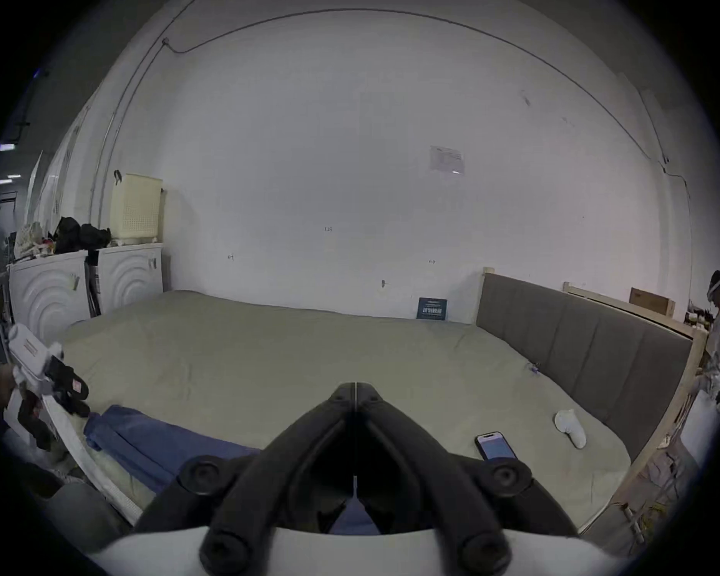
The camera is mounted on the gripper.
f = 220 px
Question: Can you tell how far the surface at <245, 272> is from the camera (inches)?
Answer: 49.5

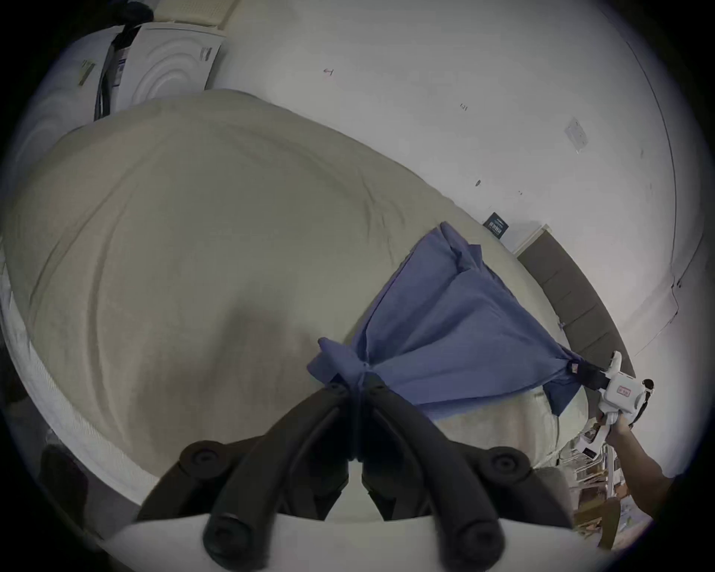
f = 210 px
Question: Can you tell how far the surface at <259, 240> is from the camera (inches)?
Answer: 7.6

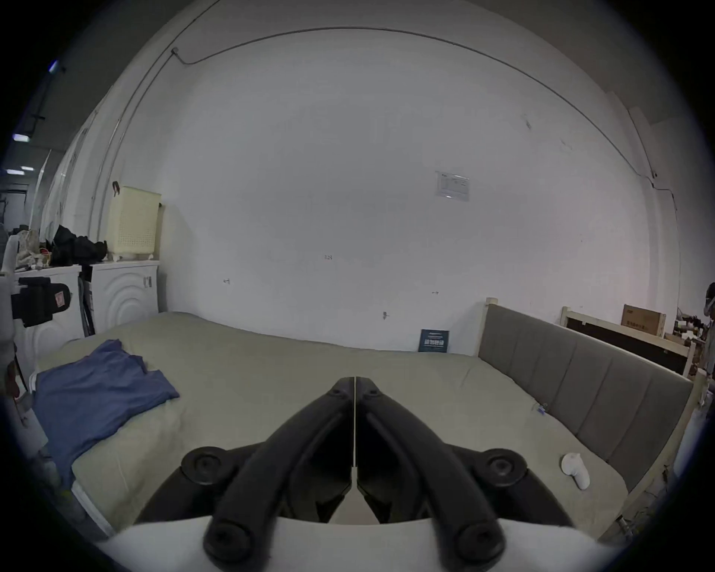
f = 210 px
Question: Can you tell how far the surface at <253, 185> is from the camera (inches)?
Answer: 43.3

